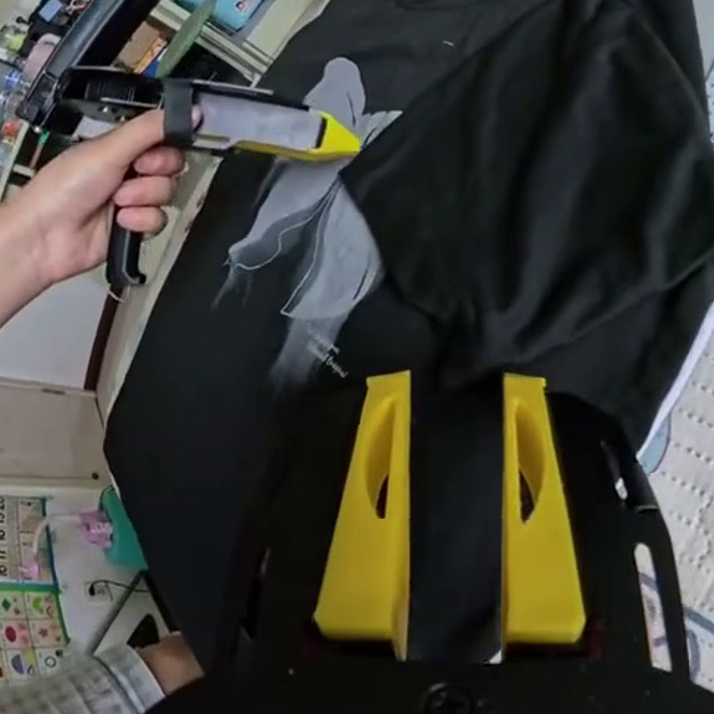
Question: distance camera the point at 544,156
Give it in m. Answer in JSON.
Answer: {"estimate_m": 0.204}

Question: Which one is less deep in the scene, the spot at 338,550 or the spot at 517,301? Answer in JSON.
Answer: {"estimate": "spot at 338,550"}

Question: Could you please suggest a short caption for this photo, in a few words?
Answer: Handling a black printed garment with grippers

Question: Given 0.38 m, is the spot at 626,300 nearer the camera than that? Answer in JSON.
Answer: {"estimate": true}

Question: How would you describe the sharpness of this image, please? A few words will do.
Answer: Somewhat soft and slightly blurry

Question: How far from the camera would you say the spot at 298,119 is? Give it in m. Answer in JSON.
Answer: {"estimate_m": 0.254}

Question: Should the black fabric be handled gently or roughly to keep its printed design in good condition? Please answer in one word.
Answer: Gently

